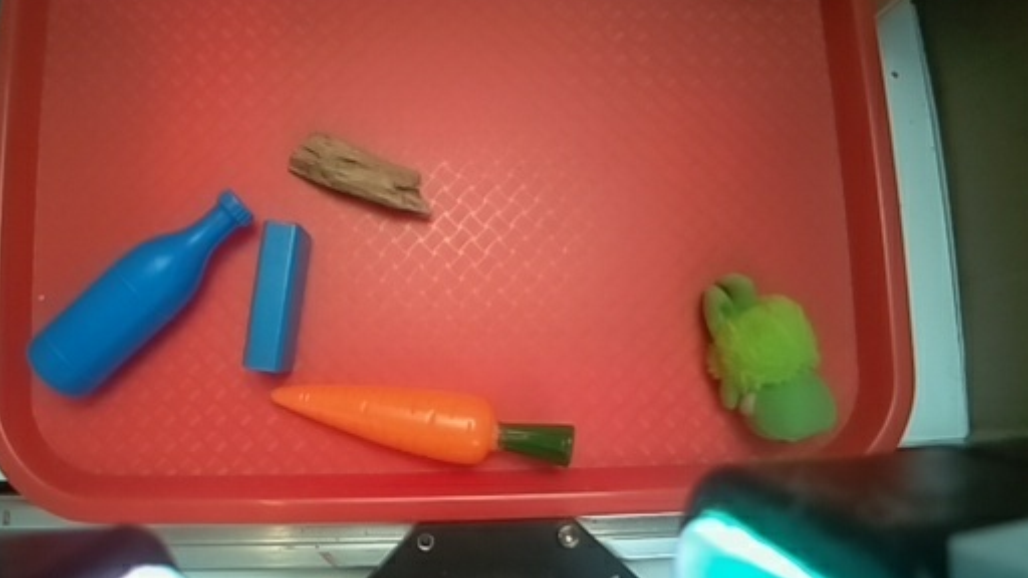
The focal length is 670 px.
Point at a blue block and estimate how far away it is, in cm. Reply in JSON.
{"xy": [276, 296], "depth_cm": 27.4}
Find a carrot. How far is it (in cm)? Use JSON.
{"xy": [414, 422], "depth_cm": 27.6}
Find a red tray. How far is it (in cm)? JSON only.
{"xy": [639, 23], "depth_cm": 31.7}
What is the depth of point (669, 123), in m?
0.313
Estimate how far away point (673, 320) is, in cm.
30.5
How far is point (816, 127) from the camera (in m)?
0.315
